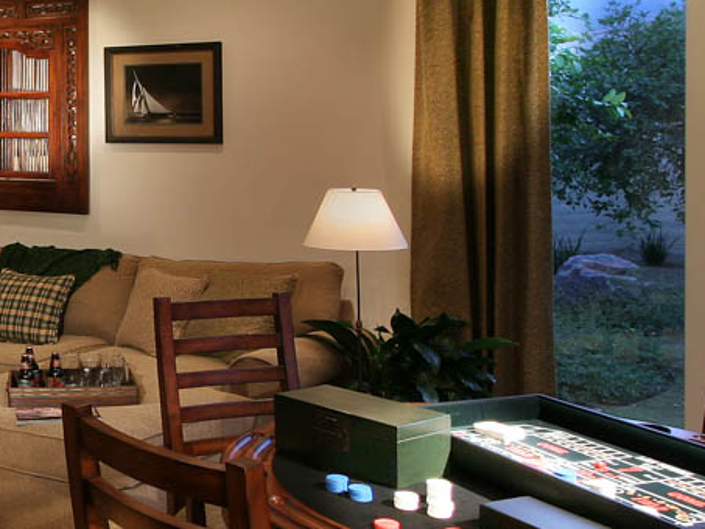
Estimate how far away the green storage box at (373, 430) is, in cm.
208.8
